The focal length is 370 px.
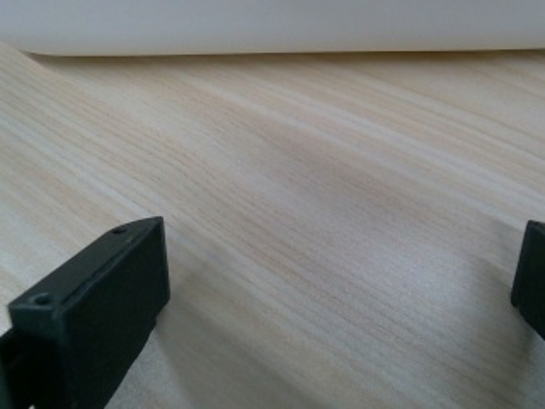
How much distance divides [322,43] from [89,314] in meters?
0.127

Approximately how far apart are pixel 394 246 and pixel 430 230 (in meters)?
0.014

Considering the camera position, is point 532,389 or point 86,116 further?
point 86,116

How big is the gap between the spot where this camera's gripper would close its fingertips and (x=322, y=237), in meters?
0.019

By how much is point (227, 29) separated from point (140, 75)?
0.171ft

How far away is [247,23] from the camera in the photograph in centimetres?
14.4

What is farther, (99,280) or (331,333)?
(331,333)

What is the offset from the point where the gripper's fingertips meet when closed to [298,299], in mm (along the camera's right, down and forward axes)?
(-9, 25, 10)

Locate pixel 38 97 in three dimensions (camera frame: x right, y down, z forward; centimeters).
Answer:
(-10.7, -4.9, 17.9)

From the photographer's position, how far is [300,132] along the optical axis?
0.489 feet

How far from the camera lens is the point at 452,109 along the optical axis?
0.472ft

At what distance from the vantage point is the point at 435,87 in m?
0.150

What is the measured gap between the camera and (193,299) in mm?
127

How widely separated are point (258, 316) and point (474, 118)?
11.2 cm

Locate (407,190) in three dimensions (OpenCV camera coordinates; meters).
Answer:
(0.050, -0.005, 0.132)

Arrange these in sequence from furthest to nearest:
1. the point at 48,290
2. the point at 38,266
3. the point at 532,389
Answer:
the point at 38,266, the point at 532,389, the point at 48,290

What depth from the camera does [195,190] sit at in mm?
145

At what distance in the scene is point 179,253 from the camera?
0.445 feet

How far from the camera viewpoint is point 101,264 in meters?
0.072

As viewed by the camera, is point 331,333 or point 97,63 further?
point 97,63

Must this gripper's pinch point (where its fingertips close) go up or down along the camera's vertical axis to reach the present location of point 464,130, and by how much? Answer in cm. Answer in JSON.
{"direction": "up", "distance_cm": 3.6}

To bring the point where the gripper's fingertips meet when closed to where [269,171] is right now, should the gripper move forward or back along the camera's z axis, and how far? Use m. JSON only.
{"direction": "forward", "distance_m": 0.032}

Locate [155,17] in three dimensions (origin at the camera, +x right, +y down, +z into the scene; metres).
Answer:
(-0.045, -0.073, 0.148)

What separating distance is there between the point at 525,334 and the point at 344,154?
85mm

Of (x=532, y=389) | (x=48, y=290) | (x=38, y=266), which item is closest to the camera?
(x=48, y=290)

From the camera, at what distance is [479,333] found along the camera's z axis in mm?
109

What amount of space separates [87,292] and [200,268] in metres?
0.067
